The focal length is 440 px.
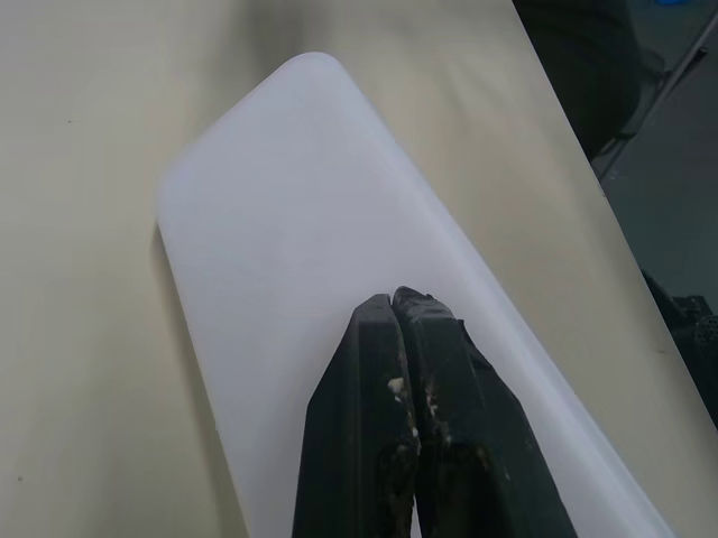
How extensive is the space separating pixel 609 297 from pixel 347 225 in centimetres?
15.3

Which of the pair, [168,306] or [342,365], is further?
[168,306]

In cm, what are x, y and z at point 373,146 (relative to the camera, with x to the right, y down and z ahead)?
(0.4, -3.3, 11.5)

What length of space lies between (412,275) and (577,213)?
17.0 cm

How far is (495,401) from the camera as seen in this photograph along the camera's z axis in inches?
2.52

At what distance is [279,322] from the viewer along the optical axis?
0.367ft

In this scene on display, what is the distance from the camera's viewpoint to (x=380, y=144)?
0.377 feet

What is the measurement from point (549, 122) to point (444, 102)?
0.222ft

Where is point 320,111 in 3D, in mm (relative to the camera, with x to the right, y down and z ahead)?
(-11, -46, 127)

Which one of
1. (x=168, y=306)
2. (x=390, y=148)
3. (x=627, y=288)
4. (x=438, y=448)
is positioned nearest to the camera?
(x=438, y=448)

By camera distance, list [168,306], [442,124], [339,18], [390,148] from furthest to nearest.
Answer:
1. [339,18]
2. [442,124]
3. [168,306]
4. [390,148]

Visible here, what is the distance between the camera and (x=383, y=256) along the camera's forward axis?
0.348ft

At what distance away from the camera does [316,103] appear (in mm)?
128

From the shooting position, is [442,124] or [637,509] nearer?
[637,509]

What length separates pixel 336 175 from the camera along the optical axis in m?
0.118

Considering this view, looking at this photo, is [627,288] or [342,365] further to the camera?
[627,288]

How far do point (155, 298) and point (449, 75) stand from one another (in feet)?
0.741

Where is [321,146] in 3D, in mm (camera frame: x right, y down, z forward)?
(-10, -35, 123)

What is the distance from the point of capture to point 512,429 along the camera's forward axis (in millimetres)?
61

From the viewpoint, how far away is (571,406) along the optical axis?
0.086 meters

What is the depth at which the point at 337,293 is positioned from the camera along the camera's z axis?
0.108 metres

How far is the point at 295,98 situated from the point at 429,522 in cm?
11.7
